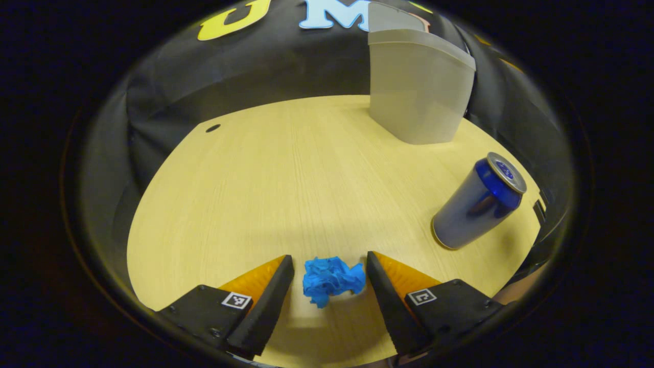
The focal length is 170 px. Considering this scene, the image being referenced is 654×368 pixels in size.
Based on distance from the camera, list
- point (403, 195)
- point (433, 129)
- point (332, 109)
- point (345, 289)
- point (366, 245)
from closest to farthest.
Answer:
point (345, 289) → point (366, 245) → point (403, 195) → point (433, 129) → point (332, 109)

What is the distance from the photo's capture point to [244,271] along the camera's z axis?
0.143 meters

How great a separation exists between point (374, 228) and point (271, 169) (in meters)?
0.188

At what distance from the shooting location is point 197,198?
0.720ft

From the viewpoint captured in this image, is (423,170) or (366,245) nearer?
(366,245)

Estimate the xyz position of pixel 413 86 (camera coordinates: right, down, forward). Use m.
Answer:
(0.153, -0.200, 0.199)

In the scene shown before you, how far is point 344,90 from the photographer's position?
1.936ft

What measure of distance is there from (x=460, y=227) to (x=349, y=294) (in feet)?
0.439

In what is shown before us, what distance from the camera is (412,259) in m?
0.145

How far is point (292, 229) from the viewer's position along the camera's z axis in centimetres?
18.2

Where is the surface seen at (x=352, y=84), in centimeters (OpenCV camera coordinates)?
(12.0, -50.9, 56.5)

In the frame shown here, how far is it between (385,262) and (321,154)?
222 millimetres

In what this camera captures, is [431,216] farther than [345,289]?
Yes

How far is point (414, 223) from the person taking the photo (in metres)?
0.176

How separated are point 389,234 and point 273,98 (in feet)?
2.283

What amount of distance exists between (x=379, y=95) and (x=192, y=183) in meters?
0.458

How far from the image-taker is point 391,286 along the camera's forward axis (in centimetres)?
8.2

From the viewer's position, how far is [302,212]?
19.8 centimetres

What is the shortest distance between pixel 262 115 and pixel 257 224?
1.449 ft

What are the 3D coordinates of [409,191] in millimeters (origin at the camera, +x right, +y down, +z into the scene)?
(121, 5, 214)

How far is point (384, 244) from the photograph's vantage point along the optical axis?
16.2 cm

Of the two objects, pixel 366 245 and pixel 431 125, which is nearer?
pixel 366 245

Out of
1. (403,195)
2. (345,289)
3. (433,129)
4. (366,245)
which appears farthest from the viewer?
(433,129)
